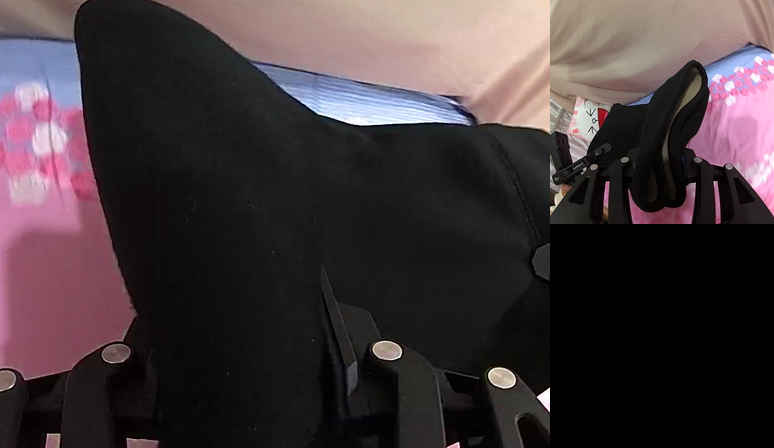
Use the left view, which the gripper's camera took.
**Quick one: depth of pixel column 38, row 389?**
7.0 centimeters.

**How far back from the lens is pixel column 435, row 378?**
7.2 centimeters.

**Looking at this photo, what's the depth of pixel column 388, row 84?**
49.6 centimeters.

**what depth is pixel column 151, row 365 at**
8.1 centimeters.

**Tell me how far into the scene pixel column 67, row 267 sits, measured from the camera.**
27.1 centimeters.

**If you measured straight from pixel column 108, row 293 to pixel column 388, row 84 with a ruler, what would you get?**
43.6 centimeters.

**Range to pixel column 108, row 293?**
27.7 centimeters.

